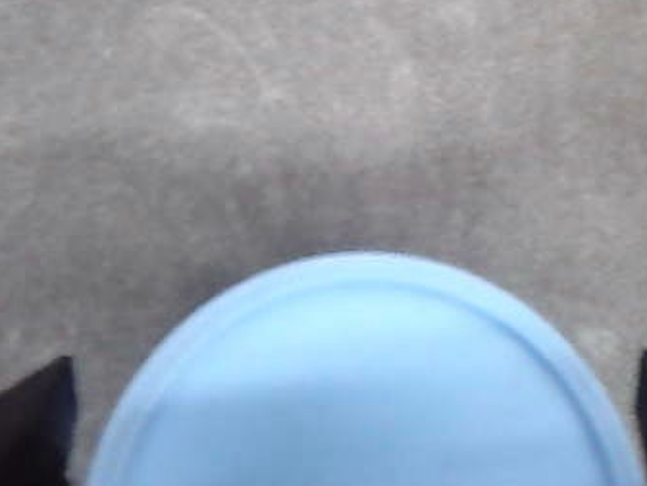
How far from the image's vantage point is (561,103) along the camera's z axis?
0.714 feet

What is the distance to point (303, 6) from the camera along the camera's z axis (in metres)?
0.218

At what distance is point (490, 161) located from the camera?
0.213 meters

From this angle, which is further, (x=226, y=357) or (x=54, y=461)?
(x=54, y=461)

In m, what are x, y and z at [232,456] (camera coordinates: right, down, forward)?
(-0.009, 0.021, 0.089)

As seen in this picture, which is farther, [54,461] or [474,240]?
[474,240]

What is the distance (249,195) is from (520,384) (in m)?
0.122

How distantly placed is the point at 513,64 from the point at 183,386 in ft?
0.509

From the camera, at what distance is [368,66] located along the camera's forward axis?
0.709ft

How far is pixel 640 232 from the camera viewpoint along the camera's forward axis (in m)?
0.212

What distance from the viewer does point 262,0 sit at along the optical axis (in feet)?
0.715

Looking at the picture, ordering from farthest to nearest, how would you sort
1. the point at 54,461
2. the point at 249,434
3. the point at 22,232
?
the point at 22,232
the point at 54,461
the point at 249,434

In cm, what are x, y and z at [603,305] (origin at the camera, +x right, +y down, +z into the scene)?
(6.7, 1.5, 20.7)

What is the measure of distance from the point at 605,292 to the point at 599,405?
0.392 feet

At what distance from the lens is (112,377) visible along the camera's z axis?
0.646 ft

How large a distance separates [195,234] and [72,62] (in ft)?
0.171

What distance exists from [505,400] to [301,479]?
0.023 m

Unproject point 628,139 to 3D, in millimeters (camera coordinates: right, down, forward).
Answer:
(77, -26, 217)

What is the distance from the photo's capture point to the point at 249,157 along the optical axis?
0.687 ft

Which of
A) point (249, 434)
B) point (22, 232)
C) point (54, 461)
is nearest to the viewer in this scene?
point (249, 434)

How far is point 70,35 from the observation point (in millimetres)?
213

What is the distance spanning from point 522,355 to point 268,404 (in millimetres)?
28

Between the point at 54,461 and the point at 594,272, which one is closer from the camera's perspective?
the point at 54,461
